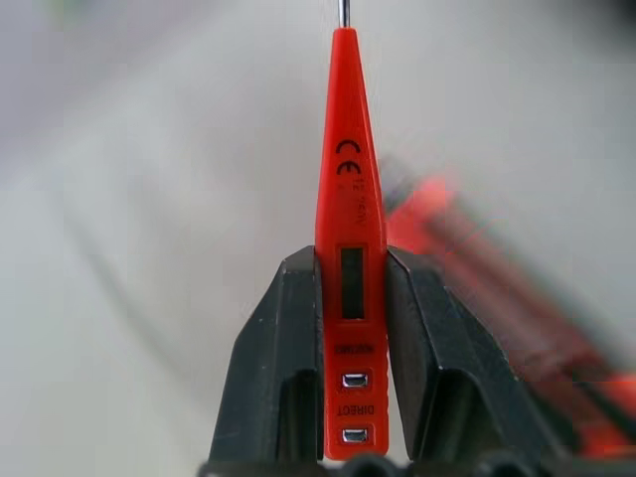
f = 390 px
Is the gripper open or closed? It is closed around a slim tool.
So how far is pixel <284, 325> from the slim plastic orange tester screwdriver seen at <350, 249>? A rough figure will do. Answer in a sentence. In the real scene, pixel <284, 325> and the slim plastic orange tester screwdriver seen at <350, 249> are separated by 3 centimetres, point to point.
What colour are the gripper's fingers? Dark grey or black
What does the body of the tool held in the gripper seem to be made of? It seems to be made of plastic.
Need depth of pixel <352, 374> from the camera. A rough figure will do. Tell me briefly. The depth of pixel <352, 374> is 9 centimetres.
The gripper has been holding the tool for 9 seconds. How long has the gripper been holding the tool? It has been holding the tool for 9 seconds.
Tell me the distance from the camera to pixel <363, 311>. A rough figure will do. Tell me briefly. Pixel <363, 311> is at a depth of 9 centimetres.
